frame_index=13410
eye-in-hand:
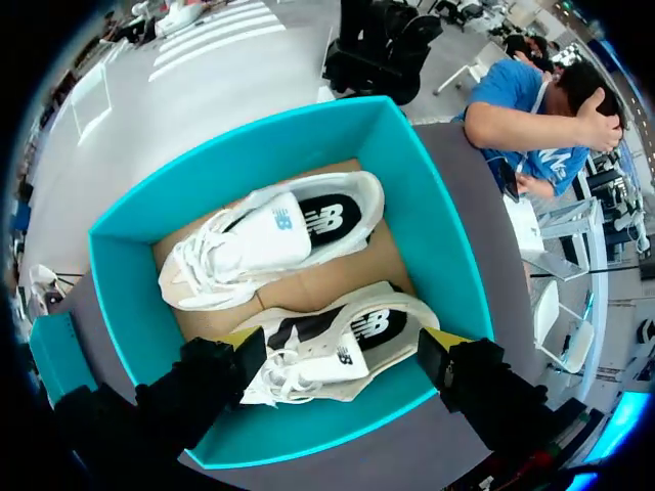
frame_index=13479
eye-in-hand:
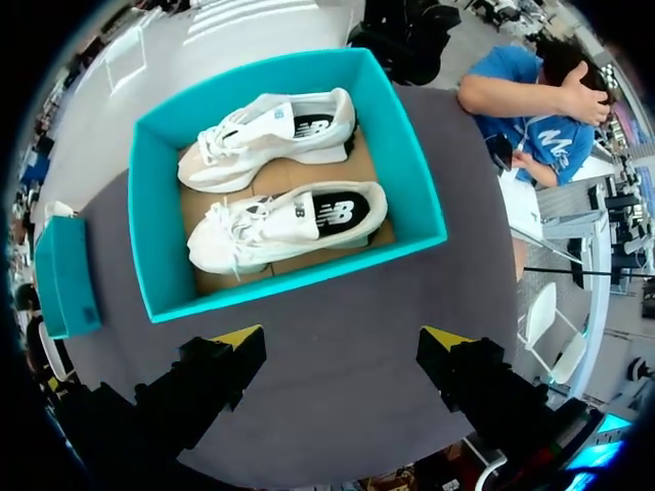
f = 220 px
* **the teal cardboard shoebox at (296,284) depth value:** 0.20 m
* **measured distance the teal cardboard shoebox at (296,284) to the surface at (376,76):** 0.29 m
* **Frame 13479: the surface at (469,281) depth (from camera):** 0.38 m
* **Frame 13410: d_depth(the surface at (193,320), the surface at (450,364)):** 0.17 m
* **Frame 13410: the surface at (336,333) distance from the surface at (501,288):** 0.38 m
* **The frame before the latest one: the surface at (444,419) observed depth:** 0.31 m
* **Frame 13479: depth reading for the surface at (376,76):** 0.22 m
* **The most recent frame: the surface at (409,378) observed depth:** 0.37 m
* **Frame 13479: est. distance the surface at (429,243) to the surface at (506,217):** 0.36 m
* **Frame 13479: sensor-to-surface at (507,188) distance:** 0.58 m
